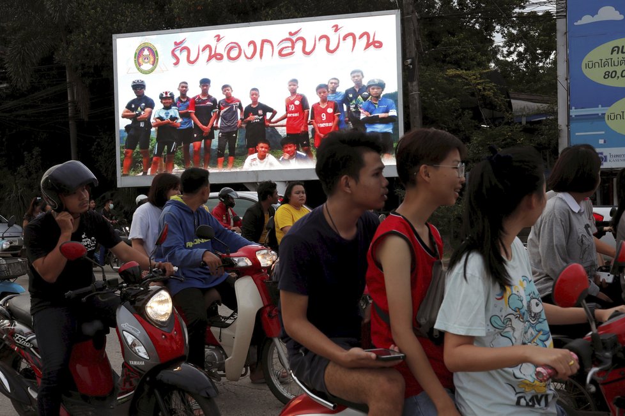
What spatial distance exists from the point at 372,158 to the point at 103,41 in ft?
76.6

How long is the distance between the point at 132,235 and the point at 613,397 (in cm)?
438

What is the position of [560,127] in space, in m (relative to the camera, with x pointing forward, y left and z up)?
(15.66, -5.43, 1.75)

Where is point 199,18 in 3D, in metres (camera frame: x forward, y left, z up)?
(23.88, 3.78, 6.34)

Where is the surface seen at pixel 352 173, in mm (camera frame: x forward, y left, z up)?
(2549, -142, 122)

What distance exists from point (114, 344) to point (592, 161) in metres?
5.50

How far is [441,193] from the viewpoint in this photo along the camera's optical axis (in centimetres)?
235

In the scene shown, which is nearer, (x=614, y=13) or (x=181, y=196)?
(x=181, y=196)

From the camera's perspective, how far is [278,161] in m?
20.5

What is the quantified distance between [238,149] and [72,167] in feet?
55.7

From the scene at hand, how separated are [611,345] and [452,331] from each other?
1.42 feet

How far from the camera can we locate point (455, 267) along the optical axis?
6.86 ft

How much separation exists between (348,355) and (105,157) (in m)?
25.4

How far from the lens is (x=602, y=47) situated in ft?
49.1

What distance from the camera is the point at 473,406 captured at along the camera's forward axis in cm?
208

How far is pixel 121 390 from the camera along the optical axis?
13.3 feet

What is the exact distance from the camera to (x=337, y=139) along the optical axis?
2.60m

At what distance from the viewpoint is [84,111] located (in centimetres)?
2583

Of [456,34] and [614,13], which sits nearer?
[614,13]

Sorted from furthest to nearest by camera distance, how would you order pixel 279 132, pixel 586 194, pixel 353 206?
pixel 279 132 → pixel 586 194 → pixel 353 206

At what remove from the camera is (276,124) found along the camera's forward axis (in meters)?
20.6

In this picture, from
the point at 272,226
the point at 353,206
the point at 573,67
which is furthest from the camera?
the point at 573,67

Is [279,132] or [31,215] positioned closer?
[31,215]
